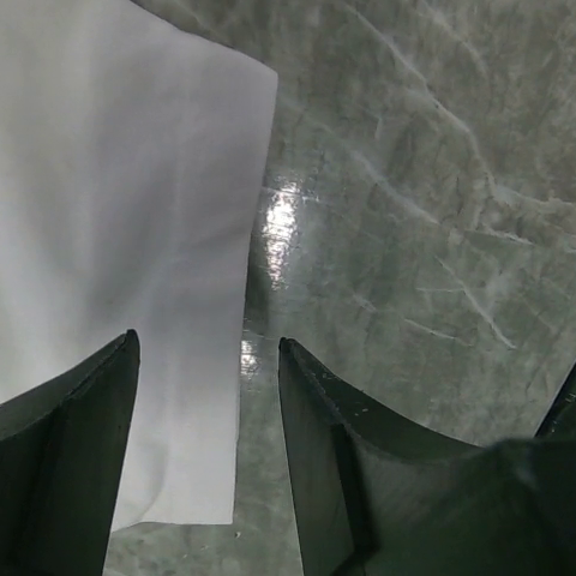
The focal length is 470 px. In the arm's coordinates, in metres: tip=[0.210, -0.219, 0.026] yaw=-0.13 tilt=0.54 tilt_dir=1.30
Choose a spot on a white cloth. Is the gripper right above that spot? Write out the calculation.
White cloth: at (24, 180)
Going straight down, the gripper lands at: (205, 322)
Offset right in the image ≈ -0.056 m
Offset up in the image ≈ 0.050 m
Image right, in the arm's axes = (cos(yaw), sin(yaw)) = (cos(-0.13), sin(-0.13)) = (0.992, -0.130)
Image up, in the arm's axes = (-sin(yaw), cos(yaw)) = (0.130, 0.992)
Move = offset right * image right + offset up * image up = -0.056 * (0.992, -0.130) + 0.050 * (0.130, 0.992) = (-0.049, 0.057) m
Target = tip + move = (0.210, -0.219) + (-0.049, 0.057) = (0.161, -0.162) m
Length of the move = sqrt((-0.049)^2 + 0.057^2) = 0.075 m
Lined up (within 0.02 m)? 0.075 >= 0.02, so no
